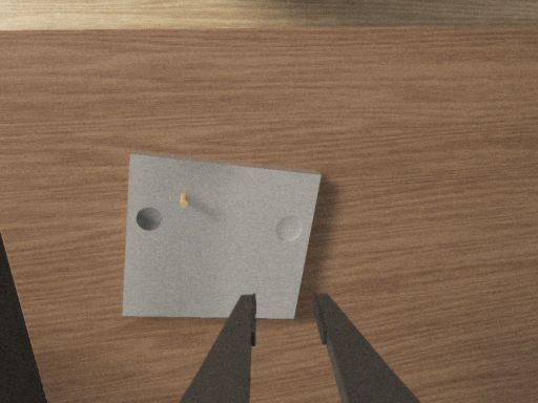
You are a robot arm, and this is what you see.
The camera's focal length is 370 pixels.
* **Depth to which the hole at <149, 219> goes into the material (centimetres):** 2
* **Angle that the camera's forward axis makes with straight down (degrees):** 20
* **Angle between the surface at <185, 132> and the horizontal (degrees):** 0
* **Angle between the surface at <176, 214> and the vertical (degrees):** 90
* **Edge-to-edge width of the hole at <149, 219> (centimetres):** 2
